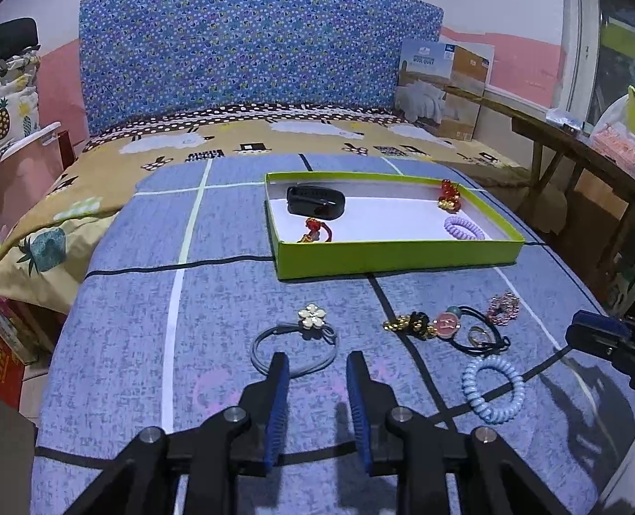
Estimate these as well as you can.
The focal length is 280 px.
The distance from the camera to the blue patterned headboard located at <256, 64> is 113.7 cm.
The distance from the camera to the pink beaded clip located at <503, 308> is 20.7 cm.
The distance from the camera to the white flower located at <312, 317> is 17.8 cm.
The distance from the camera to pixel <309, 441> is 12.2 cm.
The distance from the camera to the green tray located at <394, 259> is 23.0 cm.
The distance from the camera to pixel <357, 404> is 8.6 cm.
